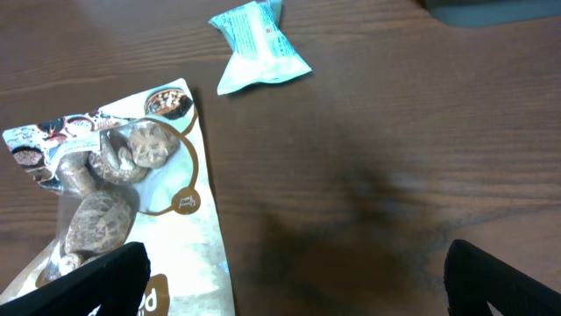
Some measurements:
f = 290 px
<question>Need to know the nearer one: the spot at (334, 289) or the spot at (520, 87).</question>
<answer>Of the spot at (334, 289) and the spot at (520, 87), the shallower in depth is the spot at (334, 289).</answer>
<question>What's the distance from my viewpoint to the spot at (333, 75) (metres)?</question>
<answer>Seen from the camera, the spot at (333, 75) lies at a depth of 0.270 m.</answer>
<question>Is the gap between the camera and the spot at (360, 77) smaller than 0.1 m? Write 1 for yes and 0 for no.</question>
<answer>0</answer>
<question>What's the depth to the spot at (349, 221) (metres)?</question>
<answer>The spot at (349, 221) is at a depth of 0.202 m.</answer>
<question>Estimate depth: the spot at (146, 276). Use metres.</question>
<answer>Measured from the camera, the spot at (146, 276) is 0.095 m away.</answer>
<question>What's the length of the vector from the spot at (333, 75) to the spot at (360, 77) (metres)?</question>
<answer>Taking depth into account, the spot at (333, 75) and the spot at (360, 77) are 0.026 m apart.</answer>
